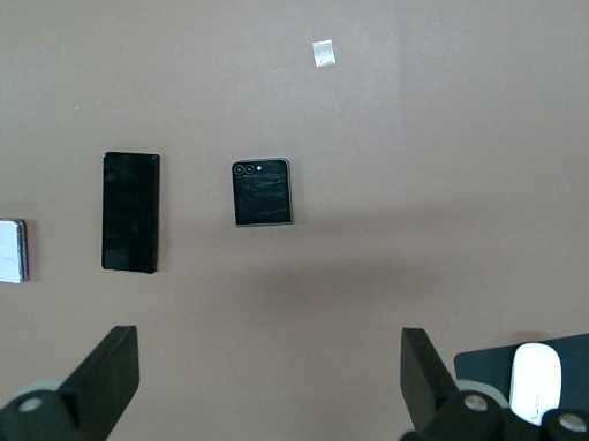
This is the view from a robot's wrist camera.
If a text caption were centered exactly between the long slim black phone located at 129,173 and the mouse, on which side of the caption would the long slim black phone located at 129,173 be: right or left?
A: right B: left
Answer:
B
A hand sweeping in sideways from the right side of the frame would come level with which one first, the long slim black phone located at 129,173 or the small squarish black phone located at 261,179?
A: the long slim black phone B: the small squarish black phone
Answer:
B
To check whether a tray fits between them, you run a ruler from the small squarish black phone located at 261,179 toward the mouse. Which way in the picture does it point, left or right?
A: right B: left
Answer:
A
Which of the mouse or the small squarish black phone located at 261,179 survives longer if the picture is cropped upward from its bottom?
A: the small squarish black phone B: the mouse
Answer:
A
